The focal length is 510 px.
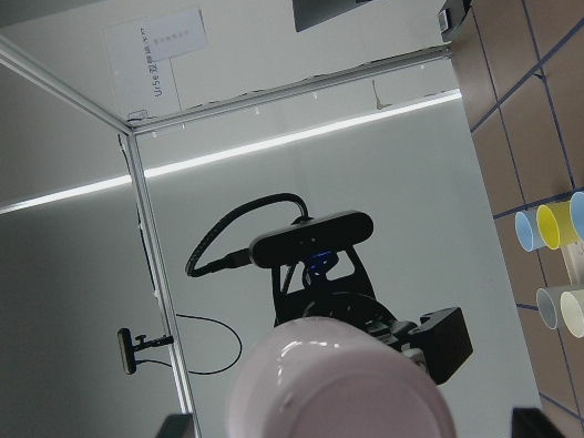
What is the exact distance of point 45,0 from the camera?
2621 millimetres

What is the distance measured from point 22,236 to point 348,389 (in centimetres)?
260.8

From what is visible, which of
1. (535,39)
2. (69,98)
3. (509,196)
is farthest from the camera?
(509,196)

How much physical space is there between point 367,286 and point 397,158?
6.436 feet

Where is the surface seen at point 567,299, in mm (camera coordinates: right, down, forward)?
(463, 136, 834)

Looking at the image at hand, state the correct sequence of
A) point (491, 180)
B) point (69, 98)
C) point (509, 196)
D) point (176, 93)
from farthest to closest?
point (176, 93) > point (491, 180) > point (509, 196) > point (69, 98)

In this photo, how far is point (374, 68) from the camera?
1400 mm

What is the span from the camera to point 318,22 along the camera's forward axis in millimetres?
1311

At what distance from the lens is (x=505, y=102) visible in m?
1.098

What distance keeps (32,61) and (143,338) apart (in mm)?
730

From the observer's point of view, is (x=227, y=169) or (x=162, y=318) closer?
(x=162, y=318)

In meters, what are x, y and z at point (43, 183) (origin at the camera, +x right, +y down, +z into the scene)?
(-1.151, -0.164, 2.440)

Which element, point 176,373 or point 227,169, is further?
point 227,169

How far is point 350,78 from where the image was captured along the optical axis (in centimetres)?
137.7

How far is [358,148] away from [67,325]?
154.4cm

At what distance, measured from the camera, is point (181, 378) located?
1328mm

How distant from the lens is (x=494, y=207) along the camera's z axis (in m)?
1.335

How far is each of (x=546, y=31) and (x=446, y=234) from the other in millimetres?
1420

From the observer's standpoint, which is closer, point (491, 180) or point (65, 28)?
point (491, 180)

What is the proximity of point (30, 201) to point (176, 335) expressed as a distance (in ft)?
4.843

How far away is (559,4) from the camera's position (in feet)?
2.624

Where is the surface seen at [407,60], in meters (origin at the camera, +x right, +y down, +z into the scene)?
(0.314, -0.431, 1.393)

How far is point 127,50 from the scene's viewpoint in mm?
2554
